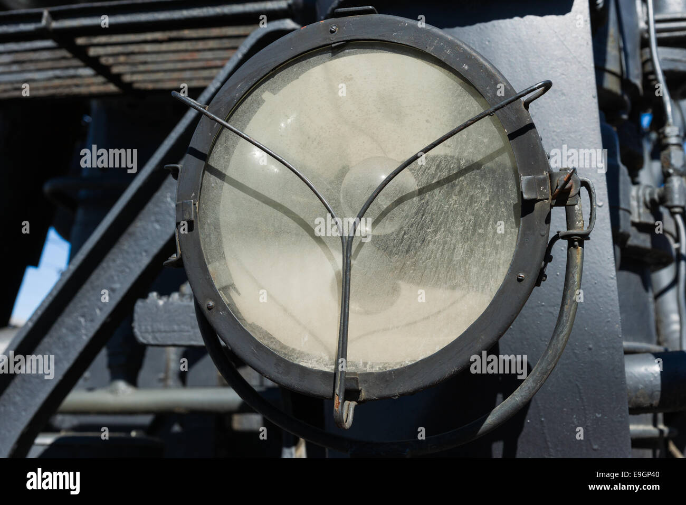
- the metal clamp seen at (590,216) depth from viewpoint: 93.3 cm
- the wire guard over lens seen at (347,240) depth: 93.0 cm
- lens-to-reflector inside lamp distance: 95.2 cm
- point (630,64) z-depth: 133.0 cm
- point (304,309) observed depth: 95.6 cm
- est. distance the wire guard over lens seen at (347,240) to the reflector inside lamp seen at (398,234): 5.3 cm
